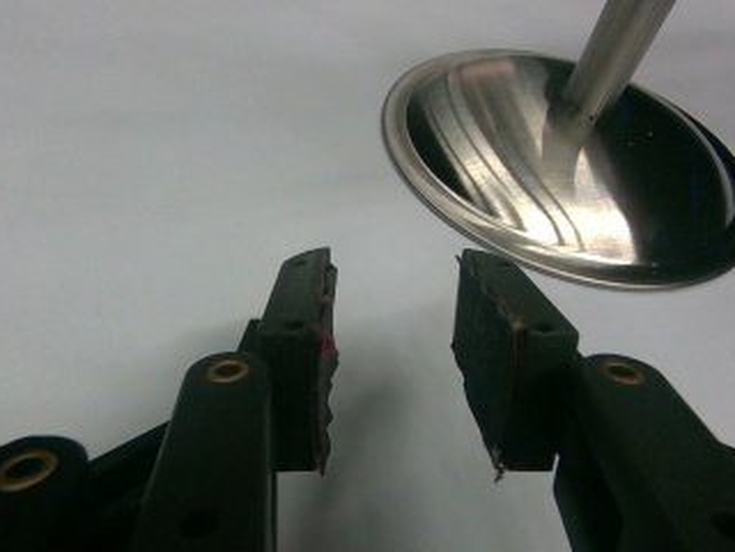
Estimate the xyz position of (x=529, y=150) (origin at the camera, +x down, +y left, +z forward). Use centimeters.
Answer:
(-4.6, -5.9, 18.3)

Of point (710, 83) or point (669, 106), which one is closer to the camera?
point (669, 106)

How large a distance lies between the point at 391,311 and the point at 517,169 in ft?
0.248

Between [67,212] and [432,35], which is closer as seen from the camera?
[67,212]

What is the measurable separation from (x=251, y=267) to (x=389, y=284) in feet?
0.133

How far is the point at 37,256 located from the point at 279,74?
12.3 cm

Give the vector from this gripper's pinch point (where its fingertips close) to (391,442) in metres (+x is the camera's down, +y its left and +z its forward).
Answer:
(0.037, 0.000, 0.006)

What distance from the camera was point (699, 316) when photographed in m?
0.157

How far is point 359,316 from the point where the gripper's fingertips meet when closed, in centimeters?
3.0

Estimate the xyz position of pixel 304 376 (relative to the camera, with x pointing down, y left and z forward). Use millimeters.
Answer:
(15, 9, 74)

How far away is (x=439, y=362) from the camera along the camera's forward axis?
13.3 centimetres

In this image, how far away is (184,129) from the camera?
0.180 metres

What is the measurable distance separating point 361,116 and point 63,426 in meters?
0.149

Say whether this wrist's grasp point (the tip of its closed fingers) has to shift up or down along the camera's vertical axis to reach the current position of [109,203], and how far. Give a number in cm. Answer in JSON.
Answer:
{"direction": "up", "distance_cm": 2.5}

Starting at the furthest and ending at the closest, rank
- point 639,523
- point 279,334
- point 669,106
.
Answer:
point 669,106, point 279,334, point 639,523

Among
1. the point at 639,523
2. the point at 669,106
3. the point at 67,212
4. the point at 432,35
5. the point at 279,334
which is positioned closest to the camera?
the point at 639,523

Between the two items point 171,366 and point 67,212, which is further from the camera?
point 67,212

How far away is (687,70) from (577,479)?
0.932 feet

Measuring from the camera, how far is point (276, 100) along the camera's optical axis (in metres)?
0.199

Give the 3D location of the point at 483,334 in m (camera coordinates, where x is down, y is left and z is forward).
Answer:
(0.010, -0.019, 0.082)

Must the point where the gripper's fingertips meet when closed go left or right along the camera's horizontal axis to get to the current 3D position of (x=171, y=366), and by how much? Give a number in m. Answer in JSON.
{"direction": "left", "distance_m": 0.054}

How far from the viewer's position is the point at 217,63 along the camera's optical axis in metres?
0.210

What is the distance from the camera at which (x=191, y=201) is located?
15.8cm

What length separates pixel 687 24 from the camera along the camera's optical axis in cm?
30.9

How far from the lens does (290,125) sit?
0.622ft

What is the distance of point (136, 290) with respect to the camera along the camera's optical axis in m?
0.134

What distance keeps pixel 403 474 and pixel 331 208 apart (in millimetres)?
87
